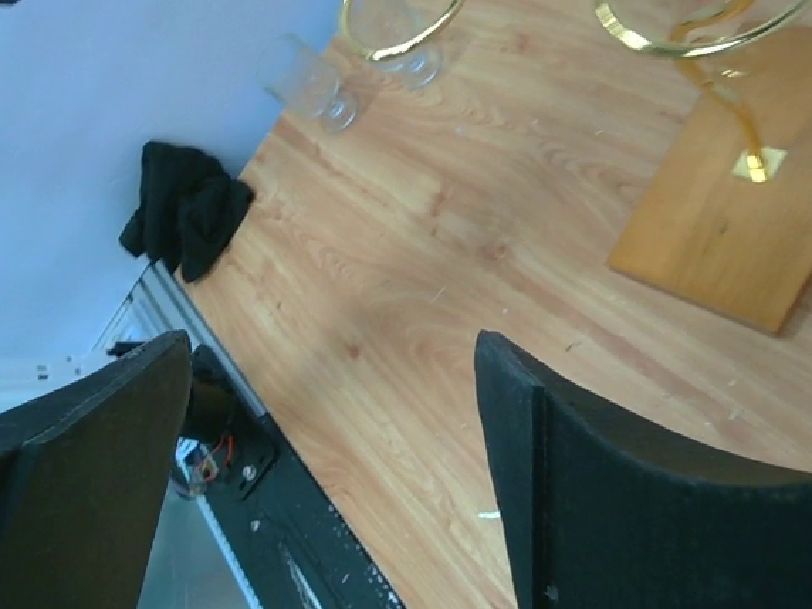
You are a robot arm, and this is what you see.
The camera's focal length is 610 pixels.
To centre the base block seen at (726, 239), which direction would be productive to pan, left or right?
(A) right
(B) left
A

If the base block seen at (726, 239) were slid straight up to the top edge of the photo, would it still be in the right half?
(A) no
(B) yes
B

